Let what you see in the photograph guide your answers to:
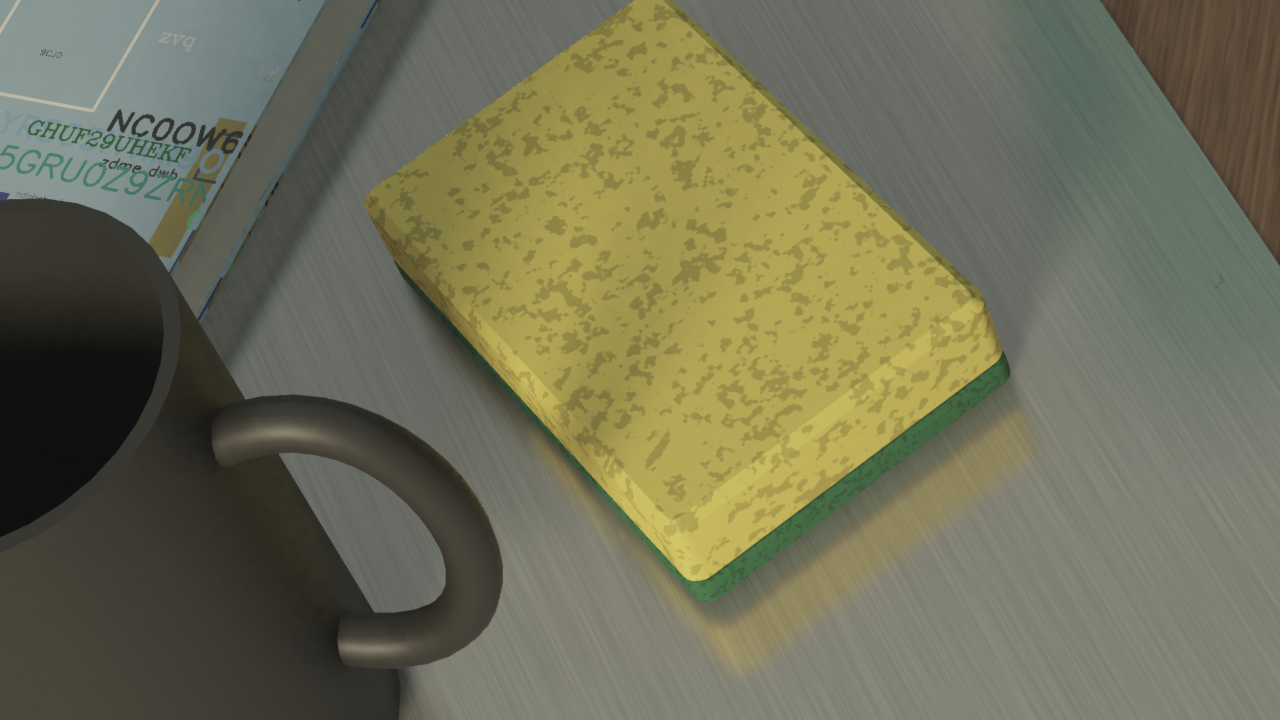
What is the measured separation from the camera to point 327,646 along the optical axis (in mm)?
788

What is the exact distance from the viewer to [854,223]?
2.704 feet

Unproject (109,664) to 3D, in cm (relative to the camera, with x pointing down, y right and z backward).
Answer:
(5.1, -8.9, -74.7)

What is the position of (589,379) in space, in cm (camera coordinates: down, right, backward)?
(0.4, -0.9, -82.0)

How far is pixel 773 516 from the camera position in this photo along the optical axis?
80.8cm

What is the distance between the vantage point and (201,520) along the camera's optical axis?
744 millimetres

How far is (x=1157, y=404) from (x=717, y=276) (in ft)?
0.28

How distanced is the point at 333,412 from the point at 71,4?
0.714ft

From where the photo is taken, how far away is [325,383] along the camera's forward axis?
87.1cm

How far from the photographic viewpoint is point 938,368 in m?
0.81

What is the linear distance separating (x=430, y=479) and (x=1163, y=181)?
0.17 meters

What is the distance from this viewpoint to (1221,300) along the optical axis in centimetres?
82.2

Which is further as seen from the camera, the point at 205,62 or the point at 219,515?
the point at 205,62

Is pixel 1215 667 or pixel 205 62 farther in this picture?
pixel 205 62

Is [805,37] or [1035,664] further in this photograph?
[805,37]

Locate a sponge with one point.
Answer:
[688, 293]

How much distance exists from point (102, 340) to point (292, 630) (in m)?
0.06

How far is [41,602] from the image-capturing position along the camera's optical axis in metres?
0.73
